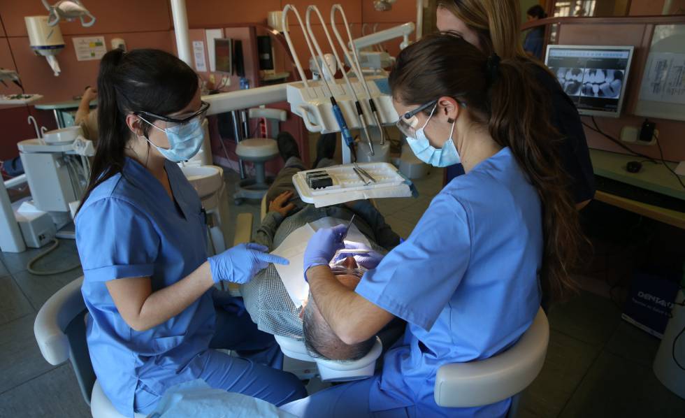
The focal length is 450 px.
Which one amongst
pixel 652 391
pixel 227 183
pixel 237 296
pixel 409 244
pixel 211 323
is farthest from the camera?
pixel 227 183

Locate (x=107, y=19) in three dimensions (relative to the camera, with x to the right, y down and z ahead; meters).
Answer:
(-2.20, -1.78, 4.23)

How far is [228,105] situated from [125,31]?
3728 millimetres

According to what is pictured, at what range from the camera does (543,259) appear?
2.91ft

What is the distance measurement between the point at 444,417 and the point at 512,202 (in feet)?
1.56

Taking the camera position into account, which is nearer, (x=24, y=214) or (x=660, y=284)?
(x=660, y=284)

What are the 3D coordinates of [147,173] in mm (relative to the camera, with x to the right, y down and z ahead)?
(-467, -84, 1080)

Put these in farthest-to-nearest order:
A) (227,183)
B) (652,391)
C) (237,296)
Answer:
(227,183), (652,391), (237,296)

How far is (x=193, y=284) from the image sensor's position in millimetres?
1047

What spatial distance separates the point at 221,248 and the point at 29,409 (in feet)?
3.08

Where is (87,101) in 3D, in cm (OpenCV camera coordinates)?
(-176, -75, 312)

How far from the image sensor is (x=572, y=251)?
0.90m

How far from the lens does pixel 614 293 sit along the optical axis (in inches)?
91.8

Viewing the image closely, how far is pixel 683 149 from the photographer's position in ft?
6.63

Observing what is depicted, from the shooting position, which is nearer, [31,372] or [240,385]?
[240,385]

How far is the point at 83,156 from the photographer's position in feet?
8.57

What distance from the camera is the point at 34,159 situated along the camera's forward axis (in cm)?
270

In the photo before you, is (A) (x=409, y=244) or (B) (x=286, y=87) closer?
(A) (x=409, y=244)

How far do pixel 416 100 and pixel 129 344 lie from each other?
0.84 meters

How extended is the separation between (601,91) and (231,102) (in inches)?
69.1

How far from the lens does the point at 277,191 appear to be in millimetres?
2051

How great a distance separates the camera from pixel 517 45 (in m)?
1.27

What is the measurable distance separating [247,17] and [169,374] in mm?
4740
